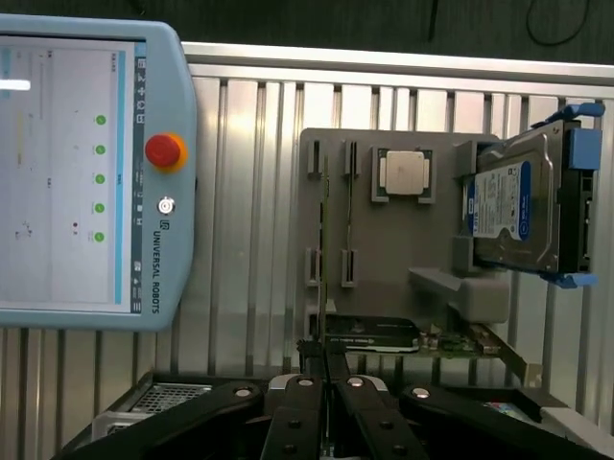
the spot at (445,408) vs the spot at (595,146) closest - the spot at (445,408)
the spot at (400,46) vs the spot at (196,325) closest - the spot at (196,325)
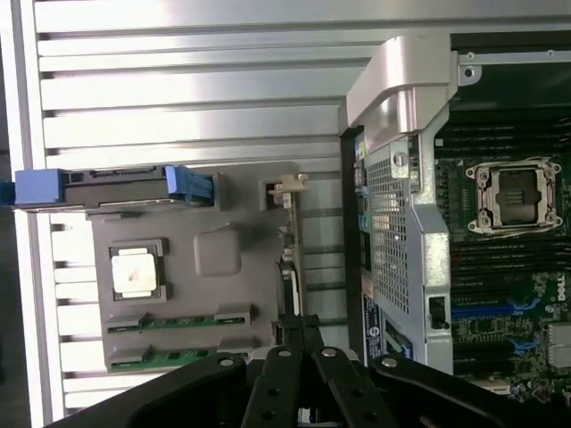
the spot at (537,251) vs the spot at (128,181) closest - the spot at (128,181)
